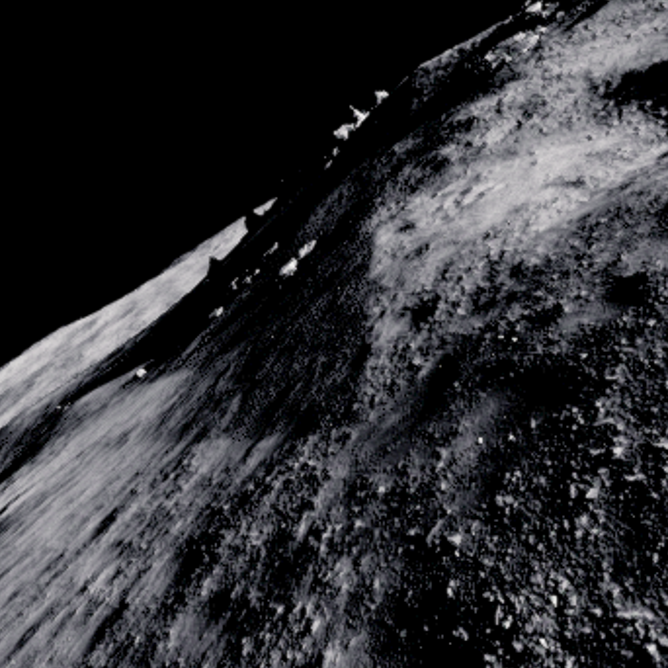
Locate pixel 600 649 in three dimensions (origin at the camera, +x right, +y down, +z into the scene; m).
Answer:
(1.03, 1.21, 2.34)

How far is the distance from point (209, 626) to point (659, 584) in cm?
358

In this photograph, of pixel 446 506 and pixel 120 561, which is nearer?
pixel 446 506

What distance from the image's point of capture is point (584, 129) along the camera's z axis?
1430 cm

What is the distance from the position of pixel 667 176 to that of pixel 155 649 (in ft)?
22.4

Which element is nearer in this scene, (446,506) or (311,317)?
(446,506)

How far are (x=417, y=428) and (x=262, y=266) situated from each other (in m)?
25.4

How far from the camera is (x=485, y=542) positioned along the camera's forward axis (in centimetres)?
340

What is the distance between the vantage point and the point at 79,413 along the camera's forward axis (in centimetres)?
3519

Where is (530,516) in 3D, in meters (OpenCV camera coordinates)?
(1.07, 0.98, 3.31)

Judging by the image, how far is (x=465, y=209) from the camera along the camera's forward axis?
501 inches

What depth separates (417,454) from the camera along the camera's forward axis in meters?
4.98

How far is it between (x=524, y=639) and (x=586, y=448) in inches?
47.8

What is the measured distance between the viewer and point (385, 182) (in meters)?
22.7

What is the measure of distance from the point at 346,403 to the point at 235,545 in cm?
211

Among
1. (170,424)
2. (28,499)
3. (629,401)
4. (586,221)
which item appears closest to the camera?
(629,401)

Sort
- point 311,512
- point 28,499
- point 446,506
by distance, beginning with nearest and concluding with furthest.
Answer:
point 446,506
point 311,512
point 28,499

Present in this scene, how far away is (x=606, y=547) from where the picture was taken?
2.74 m

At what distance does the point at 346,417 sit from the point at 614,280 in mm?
3230

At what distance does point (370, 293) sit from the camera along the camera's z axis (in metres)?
10.8

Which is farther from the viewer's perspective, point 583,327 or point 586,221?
point 586,221

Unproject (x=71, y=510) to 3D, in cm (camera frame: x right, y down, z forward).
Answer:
(-505, 343, 1267)

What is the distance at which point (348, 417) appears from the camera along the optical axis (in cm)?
699
